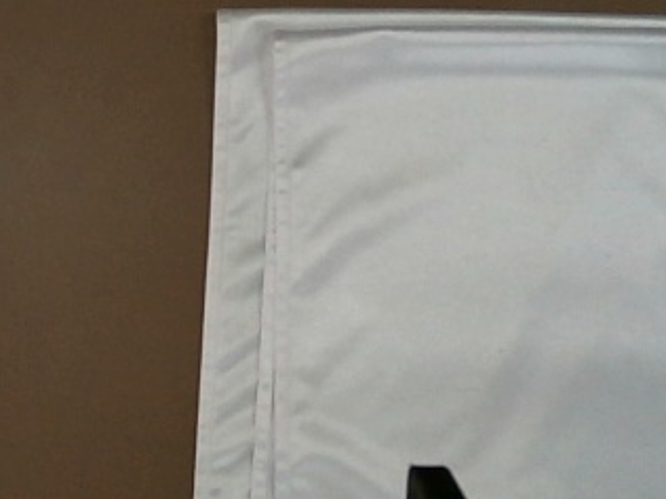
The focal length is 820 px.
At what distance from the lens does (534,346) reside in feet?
2.018

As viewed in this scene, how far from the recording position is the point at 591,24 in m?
0.610

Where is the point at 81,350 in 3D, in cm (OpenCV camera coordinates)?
(-18.6, 7.5, 58.9)

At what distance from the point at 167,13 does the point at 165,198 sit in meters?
0.138

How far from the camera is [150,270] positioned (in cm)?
59.2

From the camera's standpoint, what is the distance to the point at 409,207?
1.981ft

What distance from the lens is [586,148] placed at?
2.010 feet

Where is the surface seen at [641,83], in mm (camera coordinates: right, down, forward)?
(219, -121, 613)

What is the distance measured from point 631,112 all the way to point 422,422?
0.268 m

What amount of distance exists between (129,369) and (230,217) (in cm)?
13.4

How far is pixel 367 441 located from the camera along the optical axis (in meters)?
0.607

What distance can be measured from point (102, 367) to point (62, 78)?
8.52 inches

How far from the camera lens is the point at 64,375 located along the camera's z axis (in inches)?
23.18

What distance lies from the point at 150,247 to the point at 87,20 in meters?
0.177

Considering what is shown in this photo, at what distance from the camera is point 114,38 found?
58.4 cm

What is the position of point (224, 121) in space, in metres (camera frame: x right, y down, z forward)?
(-0.080, -0.094, 0.590)

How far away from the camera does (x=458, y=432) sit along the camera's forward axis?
2.009 feet

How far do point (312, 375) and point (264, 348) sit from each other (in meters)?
0.040
